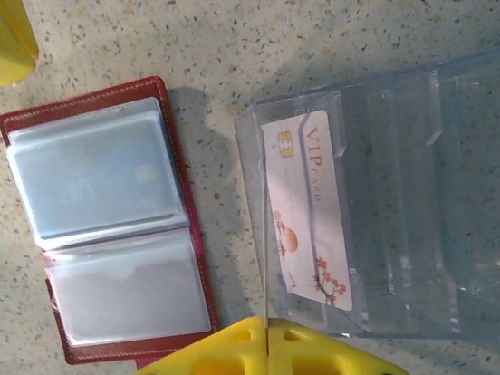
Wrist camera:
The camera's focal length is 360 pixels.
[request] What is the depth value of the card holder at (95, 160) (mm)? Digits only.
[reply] 191
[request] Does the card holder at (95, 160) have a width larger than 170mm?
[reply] no
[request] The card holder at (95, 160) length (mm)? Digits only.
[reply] 154
